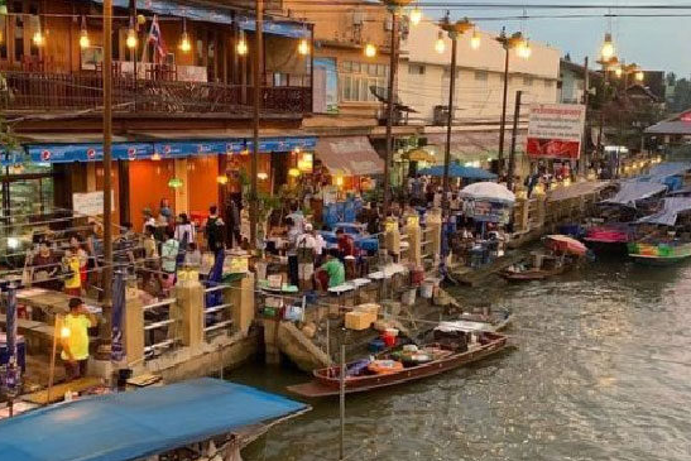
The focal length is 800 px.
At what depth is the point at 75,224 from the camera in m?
24.8

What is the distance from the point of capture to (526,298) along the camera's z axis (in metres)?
31.7

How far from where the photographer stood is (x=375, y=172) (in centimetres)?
3702

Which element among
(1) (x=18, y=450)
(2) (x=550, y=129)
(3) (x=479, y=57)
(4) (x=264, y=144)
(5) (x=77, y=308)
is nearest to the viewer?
(1) (x=18, y=450)

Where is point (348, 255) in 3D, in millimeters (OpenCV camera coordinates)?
(72, 787, 24785)

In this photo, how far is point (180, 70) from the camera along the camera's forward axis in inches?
1134

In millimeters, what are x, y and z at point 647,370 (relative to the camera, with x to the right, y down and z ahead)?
(8825, 4111, 23565)

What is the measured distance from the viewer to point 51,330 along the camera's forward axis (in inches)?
672

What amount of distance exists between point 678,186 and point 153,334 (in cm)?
4610

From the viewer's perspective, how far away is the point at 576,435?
18532 mm

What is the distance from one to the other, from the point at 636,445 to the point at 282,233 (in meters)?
13.8

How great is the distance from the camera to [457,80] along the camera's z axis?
172 feet

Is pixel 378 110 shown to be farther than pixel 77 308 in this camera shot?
Yes

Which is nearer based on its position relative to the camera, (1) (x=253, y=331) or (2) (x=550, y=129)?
(1) (x=253, y=331)

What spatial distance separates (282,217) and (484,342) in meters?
10.2

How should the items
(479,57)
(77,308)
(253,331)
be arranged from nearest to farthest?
(77,308) → (253,331) → (479,57)

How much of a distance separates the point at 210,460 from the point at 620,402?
40.4 ft

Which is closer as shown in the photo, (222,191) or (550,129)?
(222,191)

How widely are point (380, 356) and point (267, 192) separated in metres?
10.1

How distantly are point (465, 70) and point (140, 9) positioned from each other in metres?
30.7

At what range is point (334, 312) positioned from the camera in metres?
22.4

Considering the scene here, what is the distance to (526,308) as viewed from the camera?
1185 inches

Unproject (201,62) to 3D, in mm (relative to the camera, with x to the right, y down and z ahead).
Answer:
(-5715, -6644, 31892)
